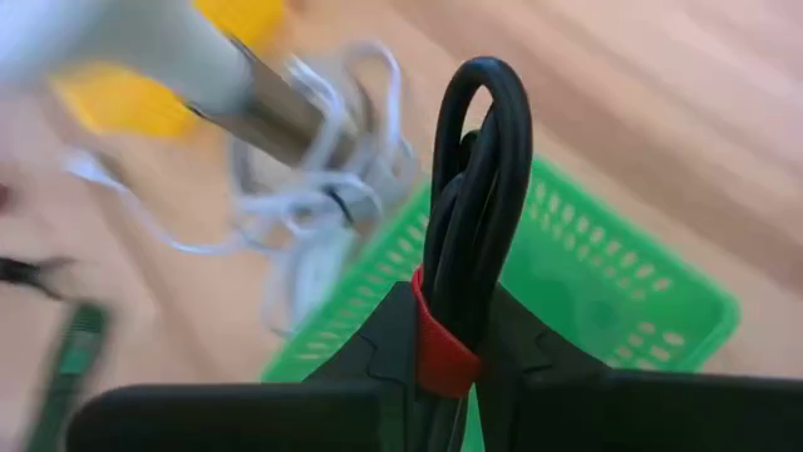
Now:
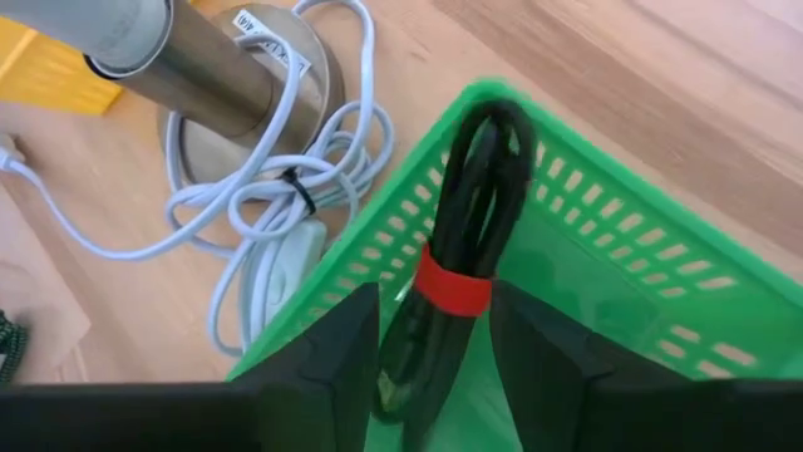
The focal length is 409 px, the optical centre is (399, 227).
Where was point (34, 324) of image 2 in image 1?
[116, 310]
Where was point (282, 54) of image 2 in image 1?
[327, 95]
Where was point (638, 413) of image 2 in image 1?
on the gripper
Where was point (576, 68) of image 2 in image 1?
[566, 108]
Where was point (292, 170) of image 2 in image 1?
[332, 185]
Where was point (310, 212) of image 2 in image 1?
[347, 220]
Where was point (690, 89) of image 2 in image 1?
[659, 126]
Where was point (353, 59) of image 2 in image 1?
[381, 99]
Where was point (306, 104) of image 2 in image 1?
[345, 135]
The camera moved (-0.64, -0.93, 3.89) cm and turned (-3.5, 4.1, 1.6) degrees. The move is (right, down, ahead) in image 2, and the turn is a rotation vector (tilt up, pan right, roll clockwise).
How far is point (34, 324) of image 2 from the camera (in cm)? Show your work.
In image 1: (116, 310)
Lens distortion: small
Corrected for the turn = (116, 310) rotated by (3.5, -4.1, -1.6) degrees = (76, 297)
Parallax in x = 76 - 34 = 42 px
Pixels from centre = 76 - 399 = -323 px
Depth = (focal length · move right - pixels from centre · move ahead) / parallax = (409 · (-0.64) - (-323) · 3.89) / 42 = (-261.76 - (-1256.47)) / 42 = 994.71 / 42 = 23.7 cm
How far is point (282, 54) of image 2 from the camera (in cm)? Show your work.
In image 1: (327, 95)
Lens distortion: small
Corrected for the turn = (327, 95) rotated by (3.5, -4.1, -1.6) degrees = (290, 67)
Parallax in y = 67 - 54 = 13 px
Pixels from centre = 67 - 227 = -160 px
Depth = (focal length · move down - pixels from centre · move ahead) / parallax = (409 · (-0.93) - (-160) · 3.89) / 13 = (-380.37 - (-622.4)) / 13 = 242.03 / 13 = 18.6 cm
